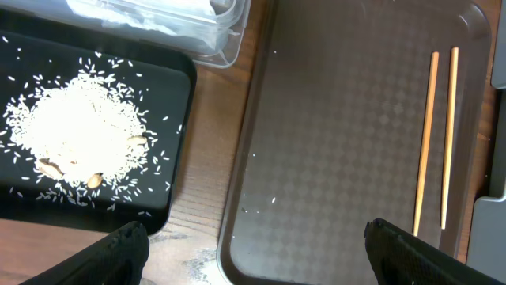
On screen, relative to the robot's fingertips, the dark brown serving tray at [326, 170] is higher.
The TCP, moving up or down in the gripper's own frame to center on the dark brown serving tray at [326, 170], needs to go 9.7 centimeters down.
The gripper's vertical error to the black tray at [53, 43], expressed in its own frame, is 4.8 centimeters up.
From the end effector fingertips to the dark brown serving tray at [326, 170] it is 23.7 centimeters.
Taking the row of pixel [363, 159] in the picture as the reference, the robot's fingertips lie below it.
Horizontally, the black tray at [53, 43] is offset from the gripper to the left.
